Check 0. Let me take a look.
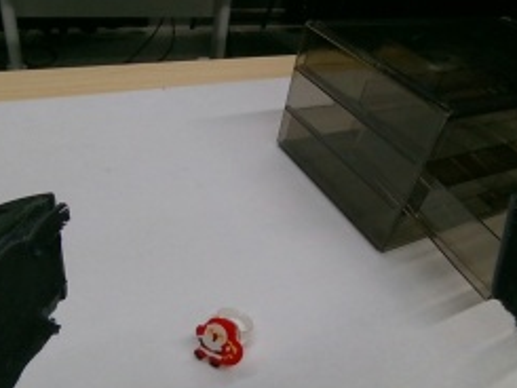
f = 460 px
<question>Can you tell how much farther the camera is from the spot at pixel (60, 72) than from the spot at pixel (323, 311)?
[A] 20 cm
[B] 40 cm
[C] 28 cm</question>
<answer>[A] 20 cm</answer>
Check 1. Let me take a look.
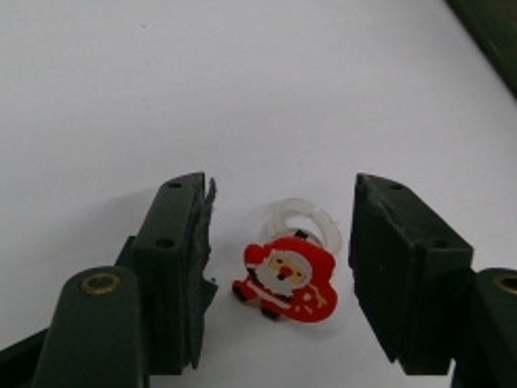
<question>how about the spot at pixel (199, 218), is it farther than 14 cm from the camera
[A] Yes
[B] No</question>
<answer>[B] No</answer>
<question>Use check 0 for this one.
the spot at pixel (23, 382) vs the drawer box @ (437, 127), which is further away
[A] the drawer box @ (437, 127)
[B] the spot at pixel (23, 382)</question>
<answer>[A] the drawer box @ (437, 127)</answer>
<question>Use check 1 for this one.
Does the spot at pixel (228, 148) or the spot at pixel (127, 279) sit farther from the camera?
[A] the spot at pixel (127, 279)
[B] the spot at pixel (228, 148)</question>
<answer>[B] the spot at pixel (228, 148)</answer>
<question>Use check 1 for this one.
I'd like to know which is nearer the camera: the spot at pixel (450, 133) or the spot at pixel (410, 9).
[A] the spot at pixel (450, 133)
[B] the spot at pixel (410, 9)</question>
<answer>[A] the spot at pixel (450, 133)</answer>
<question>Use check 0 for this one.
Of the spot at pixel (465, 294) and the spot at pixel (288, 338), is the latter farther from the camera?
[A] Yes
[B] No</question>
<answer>[B] No</answer>
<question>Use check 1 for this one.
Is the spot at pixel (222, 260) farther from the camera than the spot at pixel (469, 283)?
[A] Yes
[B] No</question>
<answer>[A] Yes</answer>
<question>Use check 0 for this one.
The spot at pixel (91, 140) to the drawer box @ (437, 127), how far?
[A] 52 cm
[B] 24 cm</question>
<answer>[B] 24 cm</answer>
